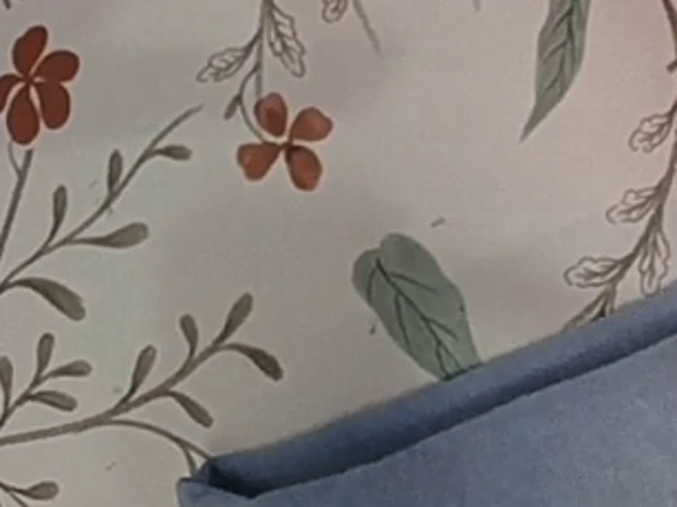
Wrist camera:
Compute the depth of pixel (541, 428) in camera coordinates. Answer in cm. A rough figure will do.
10 centimeters
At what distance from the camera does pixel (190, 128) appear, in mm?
115 millimeters
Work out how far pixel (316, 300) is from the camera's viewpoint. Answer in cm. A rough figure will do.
11 centimeters
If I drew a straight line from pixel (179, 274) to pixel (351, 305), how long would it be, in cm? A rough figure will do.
3 centimeters
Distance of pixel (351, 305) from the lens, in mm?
111 millimeters
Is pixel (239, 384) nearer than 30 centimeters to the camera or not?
yes
